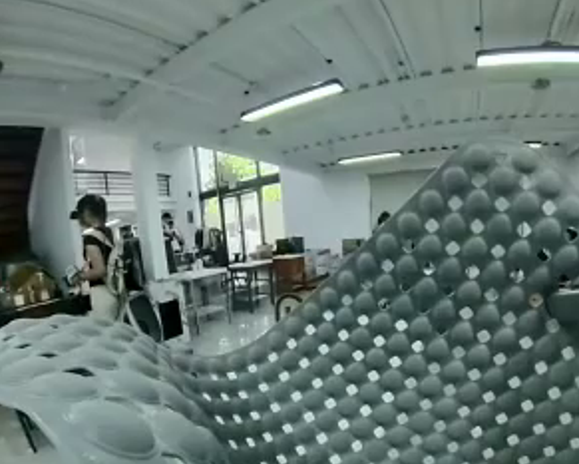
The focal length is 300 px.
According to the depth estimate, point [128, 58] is 2.29 metres from the camera.
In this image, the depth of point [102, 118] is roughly 2.83 metres.
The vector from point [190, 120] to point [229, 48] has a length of 1.85 metres.
